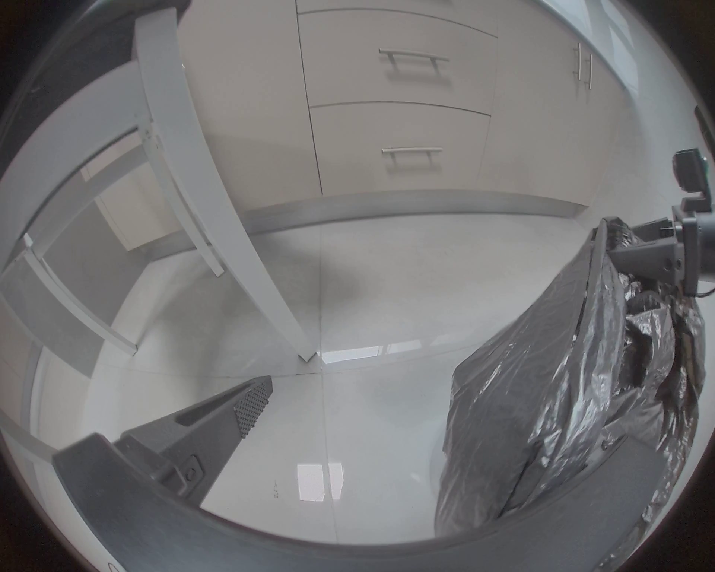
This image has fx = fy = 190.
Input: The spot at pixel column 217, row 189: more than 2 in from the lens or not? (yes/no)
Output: yes
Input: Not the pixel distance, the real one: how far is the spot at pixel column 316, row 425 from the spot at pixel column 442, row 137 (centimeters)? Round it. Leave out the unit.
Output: 65
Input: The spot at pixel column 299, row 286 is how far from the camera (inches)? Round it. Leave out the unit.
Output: 17
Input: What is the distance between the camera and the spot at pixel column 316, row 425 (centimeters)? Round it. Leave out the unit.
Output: 24
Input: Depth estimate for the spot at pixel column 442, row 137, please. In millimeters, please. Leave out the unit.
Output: 380
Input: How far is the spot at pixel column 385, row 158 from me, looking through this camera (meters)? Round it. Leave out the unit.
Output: 0.42
